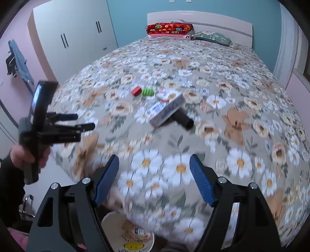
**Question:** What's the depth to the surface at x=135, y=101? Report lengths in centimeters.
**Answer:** 44.3 cm

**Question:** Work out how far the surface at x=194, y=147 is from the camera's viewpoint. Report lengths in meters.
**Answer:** 0.282 m

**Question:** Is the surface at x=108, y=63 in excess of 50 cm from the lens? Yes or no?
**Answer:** yes

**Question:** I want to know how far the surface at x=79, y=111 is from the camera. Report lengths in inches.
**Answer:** 18.0 in

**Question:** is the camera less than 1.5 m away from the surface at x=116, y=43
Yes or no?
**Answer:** no

